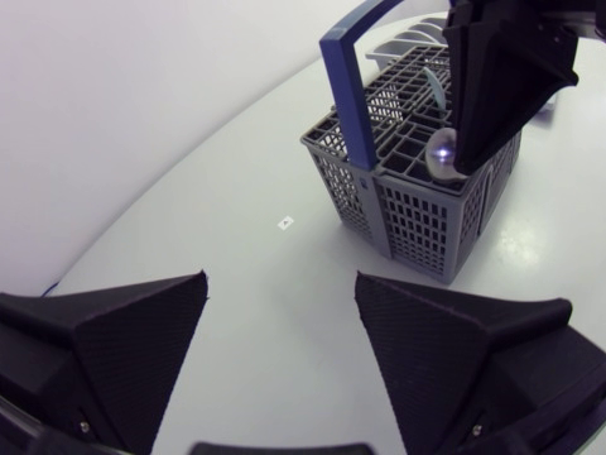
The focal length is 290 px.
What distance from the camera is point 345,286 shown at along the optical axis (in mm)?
273

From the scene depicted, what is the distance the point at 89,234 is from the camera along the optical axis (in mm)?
524

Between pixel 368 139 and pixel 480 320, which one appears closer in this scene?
pixel 480 320

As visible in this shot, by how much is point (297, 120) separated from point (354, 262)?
12.78 inches

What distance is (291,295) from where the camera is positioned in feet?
0.95

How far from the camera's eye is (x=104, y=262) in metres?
0.46

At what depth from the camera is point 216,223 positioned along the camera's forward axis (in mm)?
403

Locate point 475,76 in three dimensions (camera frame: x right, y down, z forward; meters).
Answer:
(0.081, -0.066, 0.100)

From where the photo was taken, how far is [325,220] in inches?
13.15

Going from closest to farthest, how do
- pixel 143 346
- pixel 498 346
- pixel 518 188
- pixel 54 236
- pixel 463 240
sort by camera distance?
pixel 498 346 → pixel 143 346 → pixel 463 240 → pixel 518 188 → pixel 54 236

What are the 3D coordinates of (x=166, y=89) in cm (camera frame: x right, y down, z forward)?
(-28.7, -29.0, 50.3)

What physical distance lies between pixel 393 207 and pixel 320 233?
0.13 meters

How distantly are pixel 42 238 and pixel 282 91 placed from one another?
667mm

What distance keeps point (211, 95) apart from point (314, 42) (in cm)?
33.8

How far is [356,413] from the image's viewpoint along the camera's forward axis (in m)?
0.19

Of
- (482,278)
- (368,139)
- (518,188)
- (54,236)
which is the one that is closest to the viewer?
(368,139)

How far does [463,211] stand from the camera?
16.6cm

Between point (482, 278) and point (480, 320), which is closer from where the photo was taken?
point (480, 320)

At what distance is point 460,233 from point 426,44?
23.4cm

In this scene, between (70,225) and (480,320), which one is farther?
(70,225)

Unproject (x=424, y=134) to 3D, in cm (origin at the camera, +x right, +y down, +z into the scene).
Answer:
(9.0, -6.5, 18.7)

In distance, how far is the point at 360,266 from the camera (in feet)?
0.92

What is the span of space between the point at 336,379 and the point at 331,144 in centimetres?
19.6
